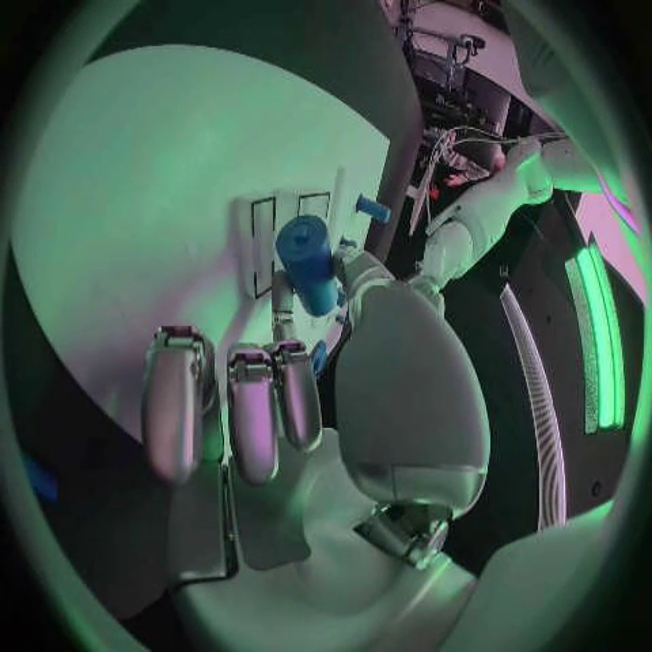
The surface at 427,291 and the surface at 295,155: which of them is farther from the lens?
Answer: The surface at 427,291 is farther.
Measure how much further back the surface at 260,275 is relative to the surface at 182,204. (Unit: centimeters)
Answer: Approximately 5.6 centimetres.
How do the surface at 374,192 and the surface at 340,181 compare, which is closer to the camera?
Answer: Going with the surface at 340,181.
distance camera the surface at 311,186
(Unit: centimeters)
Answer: The depth is 14.0 centimetres.
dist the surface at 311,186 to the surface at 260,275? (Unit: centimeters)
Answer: Approximately 7.7 centimetres.
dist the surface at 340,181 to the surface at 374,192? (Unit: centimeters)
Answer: approx 12.5 centimetres
